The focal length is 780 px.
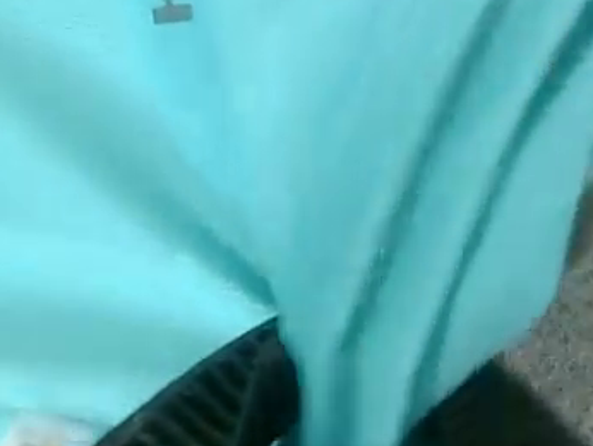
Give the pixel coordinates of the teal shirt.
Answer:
[161,127]

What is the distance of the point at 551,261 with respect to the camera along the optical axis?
124 millimetres

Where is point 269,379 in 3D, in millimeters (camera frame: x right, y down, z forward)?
(-4, 24, 118)

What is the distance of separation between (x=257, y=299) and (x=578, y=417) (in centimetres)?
13.6

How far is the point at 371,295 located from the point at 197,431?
36 millimetres

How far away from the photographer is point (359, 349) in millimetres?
124

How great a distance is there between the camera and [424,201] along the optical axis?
123 mm

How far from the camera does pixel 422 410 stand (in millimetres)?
120

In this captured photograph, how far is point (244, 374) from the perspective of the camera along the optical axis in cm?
11.7

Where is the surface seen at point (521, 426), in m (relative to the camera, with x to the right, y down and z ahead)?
(0.031, 0.028, 0.104)

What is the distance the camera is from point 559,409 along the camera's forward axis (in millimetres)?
231

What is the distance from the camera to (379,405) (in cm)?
12.1

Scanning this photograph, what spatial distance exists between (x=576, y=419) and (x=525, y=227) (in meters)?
0.133

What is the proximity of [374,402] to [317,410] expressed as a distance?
1.0 centimetres

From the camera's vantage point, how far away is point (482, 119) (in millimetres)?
122
